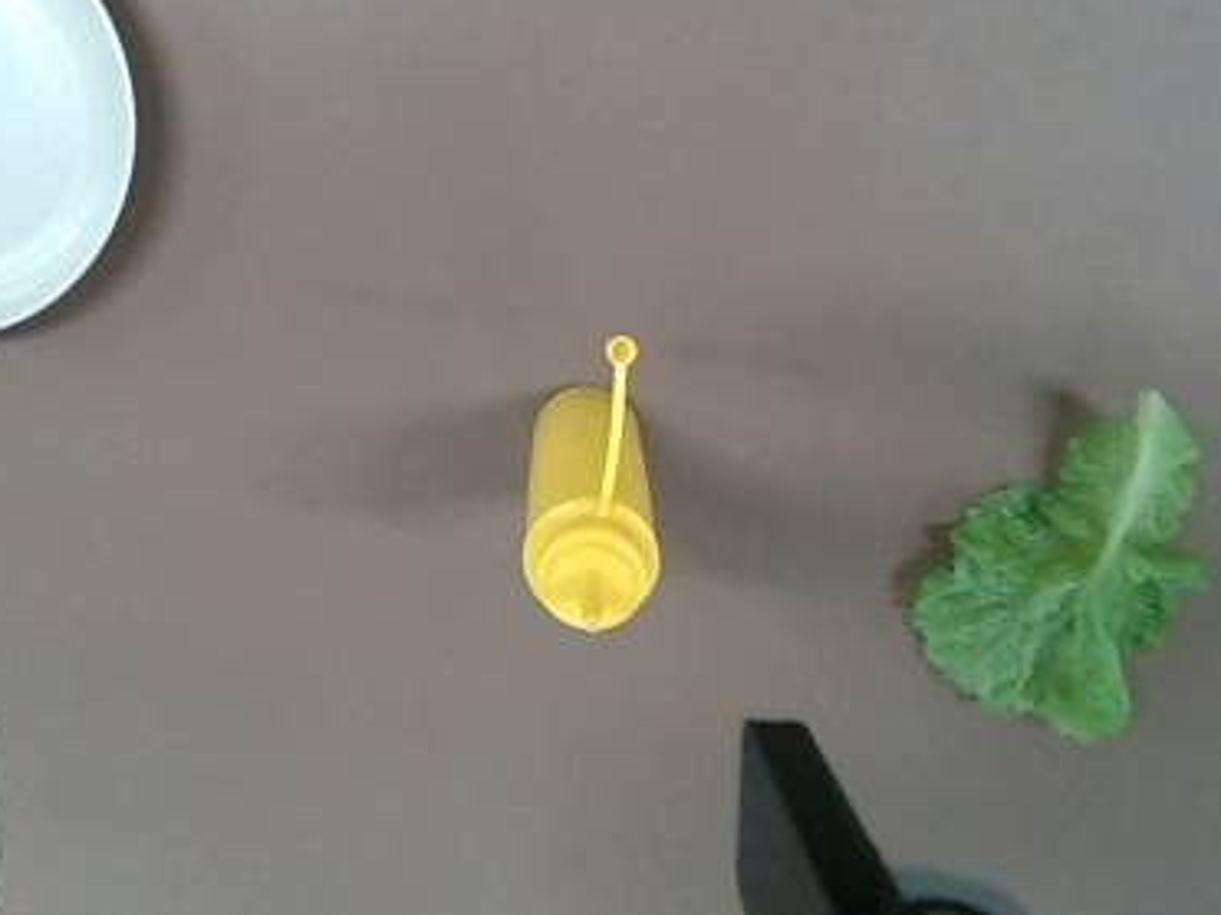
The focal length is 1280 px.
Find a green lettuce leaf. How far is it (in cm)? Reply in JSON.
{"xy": [1064, 577], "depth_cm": 55.7}
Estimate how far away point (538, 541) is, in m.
0.448
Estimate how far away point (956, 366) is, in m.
0.563
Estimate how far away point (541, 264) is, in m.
0.566
